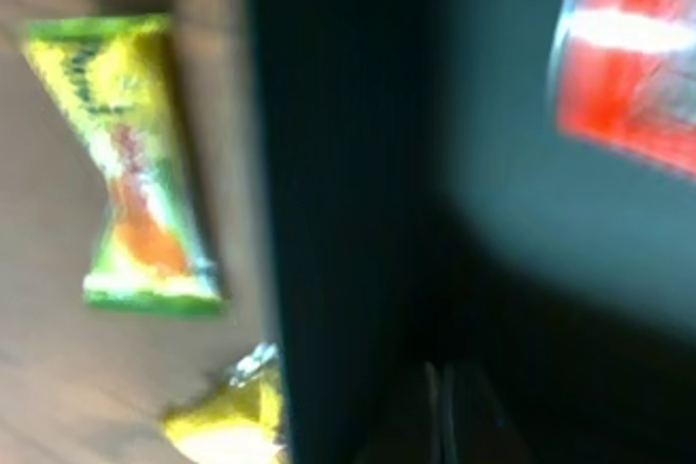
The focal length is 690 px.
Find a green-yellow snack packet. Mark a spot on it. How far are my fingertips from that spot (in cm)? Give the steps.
Where the fingertips would meet: pixel (431, 413), depth ~ 9.5 cm
Green-yellow snack packet: pixel (94, 56), depth ~ 22.8 cm
Forward = object depth - fingertip depth = 22.8 - 9.5 = 13.3 cm
Right of the fingertips ~ -11.2 cm
Down from the fingertips ~ -6.9 cm
Distance = sqrt(forward**2 + right**2 + down**2) = sqrt(13.3**2 + (-11.2)**2 + (-6.9)**2) = 18.7 cm
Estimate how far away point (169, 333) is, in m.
0.304
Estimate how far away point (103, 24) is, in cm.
23.2
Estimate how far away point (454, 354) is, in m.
0.225
